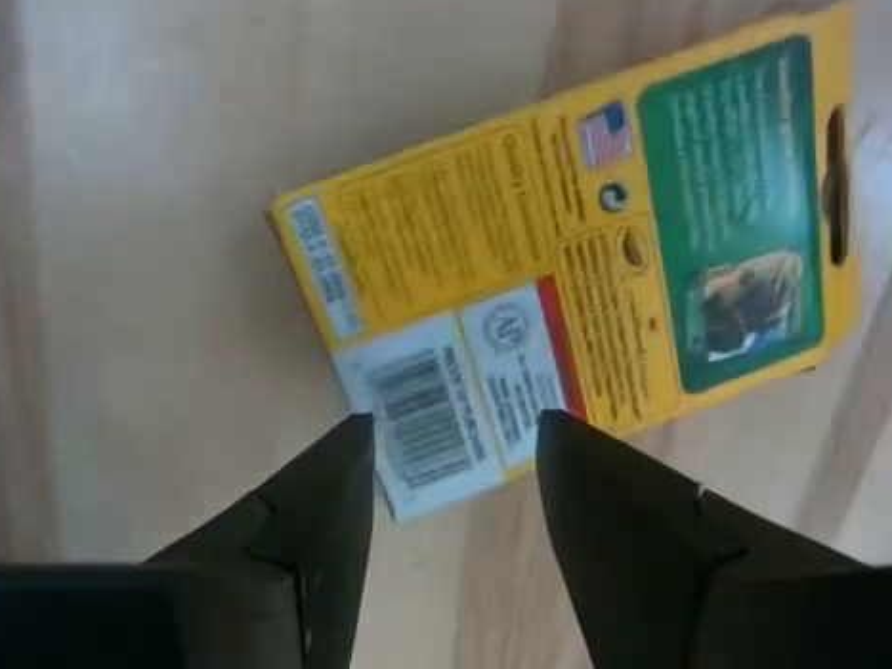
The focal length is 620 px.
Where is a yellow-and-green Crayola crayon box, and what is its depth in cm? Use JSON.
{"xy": [587, 260], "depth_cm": 11.3}
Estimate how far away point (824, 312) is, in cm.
12.5
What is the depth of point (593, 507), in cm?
8.2
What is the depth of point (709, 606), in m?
0.06
